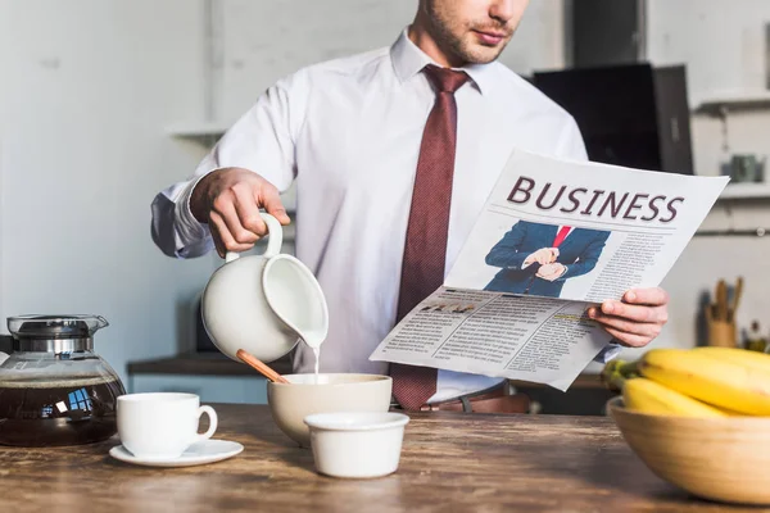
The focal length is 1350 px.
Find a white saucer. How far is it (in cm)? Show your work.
Location: (186, 457)
Endpoints: (111, 455), (243, 449)
Size in the image = √((243 - 111)² + (455 - 449)²) = 132 px
Real size ≈ 14.7 cm
Depth = focal length · real size / size in the image = 1350 · 14.7 / 132 = 150.3 cm
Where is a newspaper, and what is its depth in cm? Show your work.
Location: (549, 268)
Endpoints: (370, 358), (727, 178)
Size in the image = √((727 - 370)² + (358 - 178)²) = 400 px
Real size ≈ 49.4 cm
Depth = focal length · real size / size in the image = 1350 · 49.4 / 400 = 166.7 cm
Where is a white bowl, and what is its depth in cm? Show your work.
Location: (324, 399)
Endpoints: (270, 409), (392, 386)
Size in the image = √((392 - 270)² + (409 - 386)²) = 124 px
Real size ≈ 13.9 cm
Depth = focal length · real size / size in the image = 1350 · 13.9 / 124 = 151.3 cm
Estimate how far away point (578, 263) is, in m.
1.668
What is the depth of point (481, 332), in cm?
180.3
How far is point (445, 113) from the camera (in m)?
2.222
